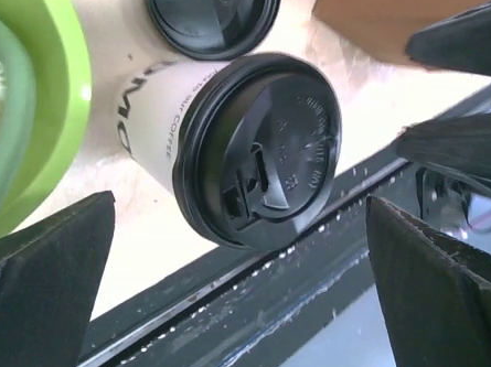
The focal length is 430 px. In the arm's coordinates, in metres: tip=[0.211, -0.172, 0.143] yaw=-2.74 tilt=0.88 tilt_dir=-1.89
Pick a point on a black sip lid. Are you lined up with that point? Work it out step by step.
Black sip lid: at (260, 137)
Where the gripper would land if lowered vertically: (208, 186)
Offset right in the picture ≈ 0.025 m
Offset up in the picture ≈ 0.015 m
Picture right, in the arm's axes = (cos(yaw), sin(yaw)) = (cos(-2.74), sin(-2.74)) = (-0.920, -0.391)
Picture up, in the arm's axes = (-sin(yaw), cos(yaw)) = (0.391, -0.920)
Move = offset right × picture right + offset up × picture up = 0.025 × (-0.920, -0.391) + 0.015 × (0.391, -0.920) = (-0.017, -0.024) m
Goal = tip + move = (0.211, -0.172) + (-0.017, -0.024) = (0.194, -0.196) m
Length of the move = √((-0.017)² + (-0.024)²) = 0.029 m
Lined up (within 0.02 m)? 0.029 ≥ 0.02, so no
